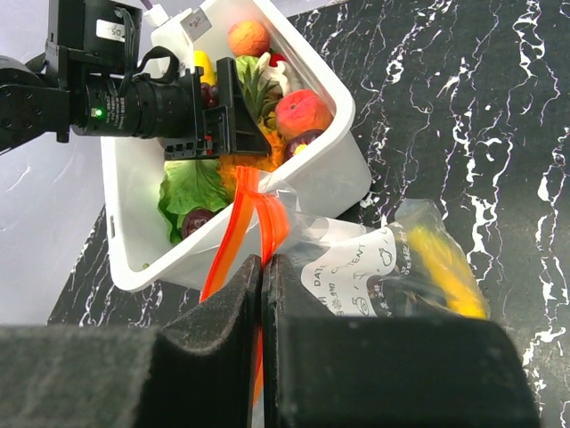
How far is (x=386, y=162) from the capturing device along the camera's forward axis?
479 mm

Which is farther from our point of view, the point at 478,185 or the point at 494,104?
the point at 494,104

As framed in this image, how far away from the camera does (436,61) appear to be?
1.668ft

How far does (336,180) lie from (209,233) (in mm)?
143

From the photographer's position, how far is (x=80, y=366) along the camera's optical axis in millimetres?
30

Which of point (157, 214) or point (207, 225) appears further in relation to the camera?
point (157, 214)

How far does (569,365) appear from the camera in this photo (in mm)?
304

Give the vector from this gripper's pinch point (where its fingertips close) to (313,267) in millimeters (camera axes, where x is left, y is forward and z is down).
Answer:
(-19, 2, 2)

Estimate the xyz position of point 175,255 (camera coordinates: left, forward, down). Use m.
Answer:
(0.110, 0.385, 0.041)

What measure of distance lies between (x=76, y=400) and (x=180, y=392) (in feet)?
0.057

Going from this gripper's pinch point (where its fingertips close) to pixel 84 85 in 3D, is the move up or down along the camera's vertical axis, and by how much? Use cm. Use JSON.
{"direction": "up", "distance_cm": 12.8}

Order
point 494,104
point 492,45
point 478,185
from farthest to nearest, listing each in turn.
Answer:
point 492,45 > point 494,104 > point 478,185

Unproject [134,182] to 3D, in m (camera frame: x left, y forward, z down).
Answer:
(0.214, 0.546, -0.045)

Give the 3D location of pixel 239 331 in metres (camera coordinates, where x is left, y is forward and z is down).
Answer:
(0.009, 0.078, 0.024)

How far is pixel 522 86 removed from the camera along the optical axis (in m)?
0.430

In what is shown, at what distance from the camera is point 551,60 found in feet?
1.396

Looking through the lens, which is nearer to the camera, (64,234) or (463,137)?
(463,137)

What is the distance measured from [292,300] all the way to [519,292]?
0.330 m

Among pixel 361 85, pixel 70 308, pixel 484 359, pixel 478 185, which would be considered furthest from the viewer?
pixel 70 308

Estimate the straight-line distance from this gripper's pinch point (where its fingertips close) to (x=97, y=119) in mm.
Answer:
266

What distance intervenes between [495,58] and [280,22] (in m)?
0.263

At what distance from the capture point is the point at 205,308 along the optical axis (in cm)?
8.9

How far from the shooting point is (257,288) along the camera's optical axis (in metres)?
0.125

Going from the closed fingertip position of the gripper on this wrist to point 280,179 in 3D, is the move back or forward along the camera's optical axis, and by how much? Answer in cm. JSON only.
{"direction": "forward", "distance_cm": 20.7}

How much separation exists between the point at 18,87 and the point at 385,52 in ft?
1.531

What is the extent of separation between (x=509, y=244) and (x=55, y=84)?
0.426m

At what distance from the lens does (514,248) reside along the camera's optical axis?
0.362 metres
